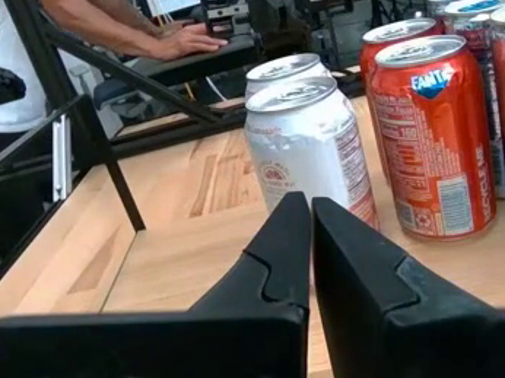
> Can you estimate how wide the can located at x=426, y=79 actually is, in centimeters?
Roughly 6.0 cm.
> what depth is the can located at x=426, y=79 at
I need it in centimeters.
Roughly 26.1 cm.
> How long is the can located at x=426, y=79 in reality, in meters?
Roughly 0.126 m.
